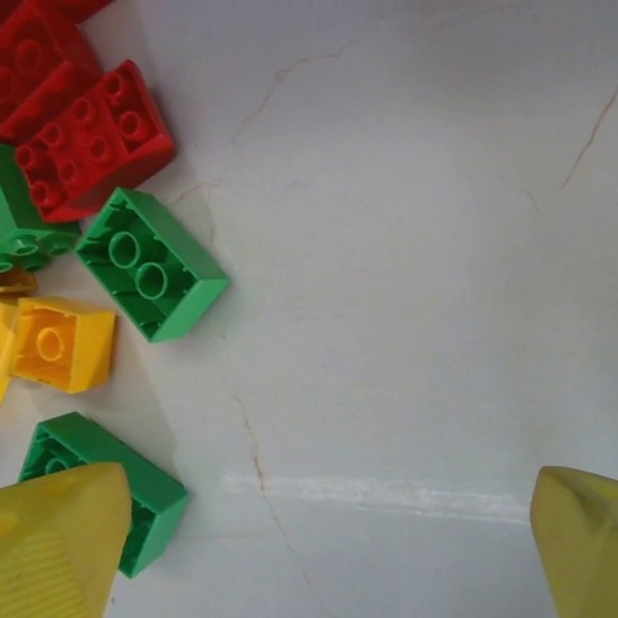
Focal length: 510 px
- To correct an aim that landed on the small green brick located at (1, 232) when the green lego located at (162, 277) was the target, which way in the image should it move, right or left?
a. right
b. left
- a.
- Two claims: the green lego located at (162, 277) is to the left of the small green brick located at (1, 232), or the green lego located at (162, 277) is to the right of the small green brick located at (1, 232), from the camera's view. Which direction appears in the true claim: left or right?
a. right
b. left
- a.
